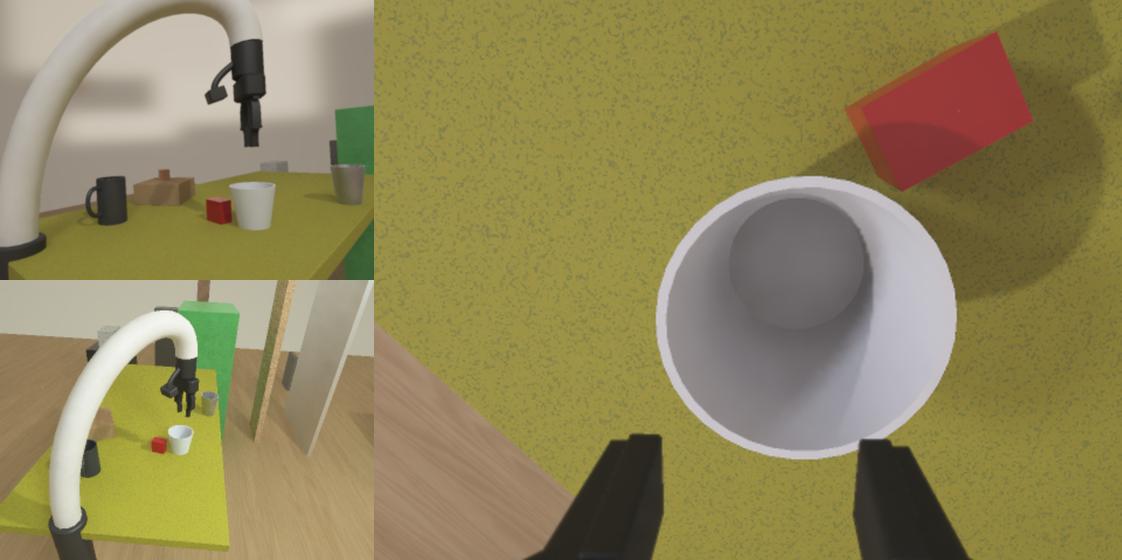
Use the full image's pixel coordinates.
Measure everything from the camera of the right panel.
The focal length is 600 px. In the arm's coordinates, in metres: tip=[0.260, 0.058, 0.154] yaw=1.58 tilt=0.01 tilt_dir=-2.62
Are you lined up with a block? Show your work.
Block: pixel (939, 112)
Going straight down, the gripper lands at: (766, 262)
Gap right in the image ≈ 0.054 m
Gap up in the image ≈ 0.062 m
Image right, in the arm's axes = (cos(yaw), sin(yaw)) = (cos(1.58), sin(1.58)) = (-0.009, 1.000)
Image up, in the arm's axes = (-sin(yaw), cos(yaw)) = (-1.000, -0.009)
Move = gap right × image right + gap up × image up = 0.054 × (-0.009, 1.000) + 0.062 × (-1.000, -0.009) = (-0.062, 0.053) m
New position = tip + move = (0.260, 0.058) + (-0.062, 0.053) = (0.198, 0.111) m
Length of the move = √((-0.062)² + 0.053²) = 0.082 m
Lined up (within 0.02 m)? 0.082 ≥ 0.02, so no
